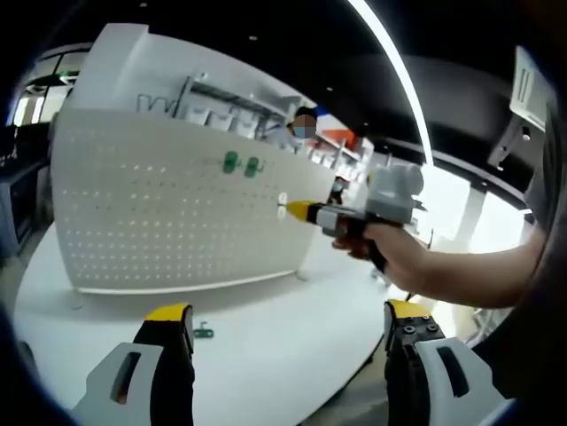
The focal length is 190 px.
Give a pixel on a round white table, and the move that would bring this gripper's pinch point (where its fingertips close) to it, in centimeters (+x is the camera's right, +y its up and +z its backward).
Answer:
(266, 355), offset (-3.6, -22.4, -17.5)

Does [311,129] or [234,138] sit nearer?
[234,138]

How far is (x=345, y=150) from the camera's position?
3819 mm

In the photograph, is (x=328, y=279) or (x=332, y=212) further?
(x=328, y=279)

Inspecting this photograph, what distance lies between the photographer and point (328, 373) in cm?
28.1

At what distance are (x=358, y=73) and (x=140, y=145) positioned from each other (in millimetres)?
2980

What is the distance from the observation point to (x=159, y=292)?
13.56 inches

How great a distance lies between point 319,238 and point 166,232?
87.5cm

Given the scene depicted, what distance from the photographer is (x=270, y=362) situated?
285mm

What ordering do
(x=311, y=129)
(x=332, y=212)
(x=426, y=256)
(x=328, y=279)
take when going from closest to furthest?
(x=426, y=256)
(x=332, y=212)
(x=328, y=279)
(x=311, y=129)

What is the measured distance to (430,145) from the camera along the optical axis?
306.8 cm

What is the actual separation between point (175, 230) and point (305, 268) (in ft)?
1.63

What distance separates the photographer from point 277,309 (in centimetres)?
44.6

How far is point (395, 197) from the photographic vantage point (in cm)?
19.2

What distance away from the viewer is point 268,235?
19.68 inches

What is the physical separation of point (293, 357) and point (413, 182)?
0.38 meters

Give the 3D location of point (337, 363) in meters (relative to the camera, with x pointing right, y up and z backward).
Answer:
(0.114, -0.321, -0.309)

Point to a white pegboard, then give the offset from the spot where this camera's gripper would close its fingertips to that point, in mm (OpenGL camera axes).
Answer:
(159, 222), offset (-237, 40, -177)

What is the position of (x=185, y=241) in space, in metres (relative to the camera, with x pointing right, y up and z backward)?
(-0.210, -0.052, -0.353)
